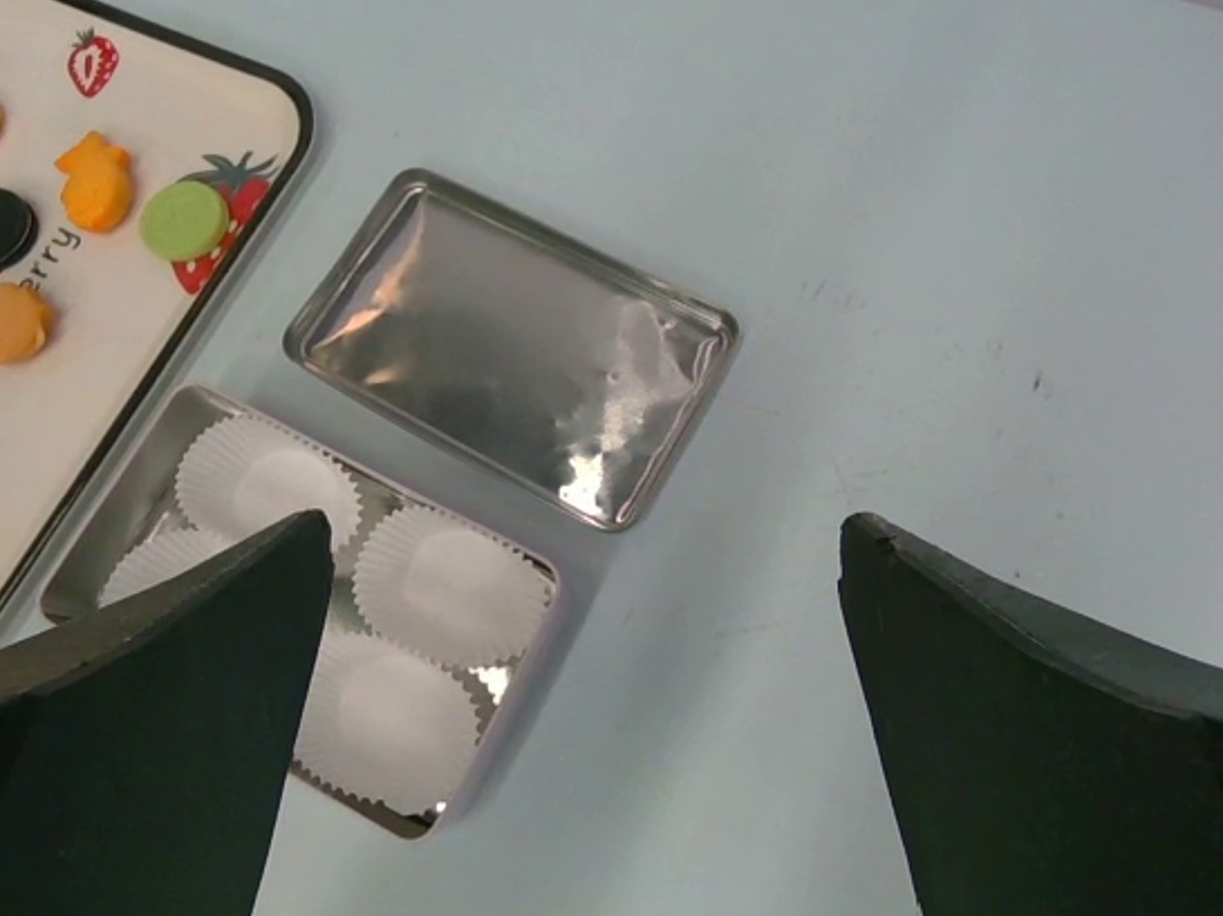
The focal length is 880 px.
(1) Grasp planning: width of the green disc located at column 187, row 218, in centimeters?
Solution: about 4.4 cm
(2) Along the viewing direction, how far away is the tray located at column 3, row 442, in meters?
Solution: about 0.421 m
